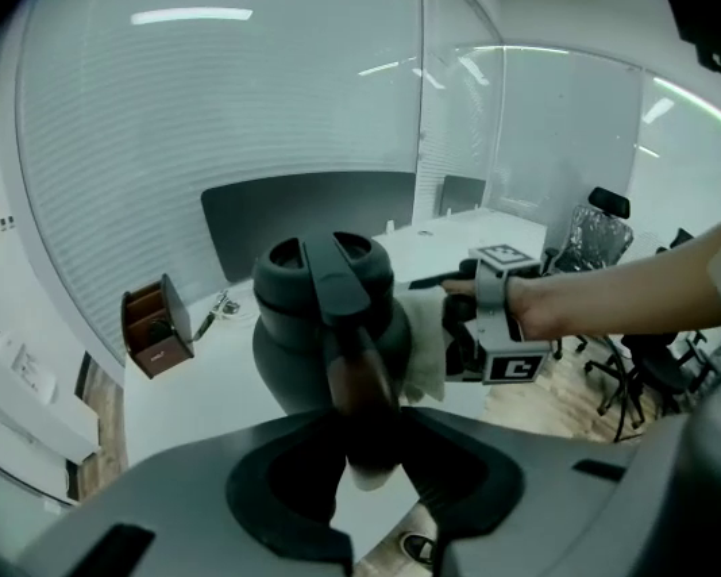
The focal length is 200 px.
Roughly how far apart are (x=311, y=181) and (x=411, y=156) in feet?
1.673

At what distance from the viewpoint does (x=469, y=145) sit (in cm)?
105.9

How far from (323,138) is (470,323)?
61.7 centimetres

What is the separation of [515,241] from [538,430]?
3.302 ft

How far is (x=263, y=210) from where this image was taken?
0.475 metres

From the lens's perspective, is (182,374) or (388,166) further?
(388,166)

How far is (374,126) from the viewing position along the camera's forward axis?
1.999 feet

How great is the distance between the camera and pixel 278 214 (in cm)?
50.6

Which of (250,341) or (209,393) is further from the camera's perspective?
(250,341)

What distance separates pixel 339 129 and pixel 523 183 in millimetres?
1639

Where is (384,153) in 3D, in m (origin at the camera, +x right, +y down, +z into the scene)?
(0.083, -0.504, 0.690)

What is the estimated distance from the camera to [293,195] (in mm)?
512

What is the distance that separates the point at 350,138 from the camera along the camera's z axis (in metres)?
0.576

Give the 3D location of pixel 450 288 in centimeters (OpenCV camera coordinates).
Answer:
(9.7, -0.1, 20.9)

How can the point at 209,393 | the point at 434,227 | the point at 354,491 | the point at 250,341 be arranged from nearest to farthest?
the point at 354,491 → the point at 209,393 → the point at 250,341 → the point at 434,227

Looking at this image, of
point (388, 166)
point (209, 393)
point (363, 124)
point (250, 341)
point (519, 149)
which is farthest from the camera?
point (519, 149)

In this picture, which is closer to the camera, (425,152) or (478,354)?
(478,354)

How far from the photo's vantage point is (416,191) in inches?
35.29

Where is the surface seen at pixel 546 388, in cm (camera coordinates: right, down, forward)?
(113.9, 58.9, 88.3)

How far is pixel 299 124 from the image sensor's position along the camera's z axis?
459 millimetres

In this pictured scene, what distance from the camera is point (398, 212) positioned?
33.25 inches

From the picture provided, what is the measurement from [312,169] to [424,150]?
58.2 centimetres

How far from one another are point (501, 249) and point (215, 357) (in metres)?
0.476
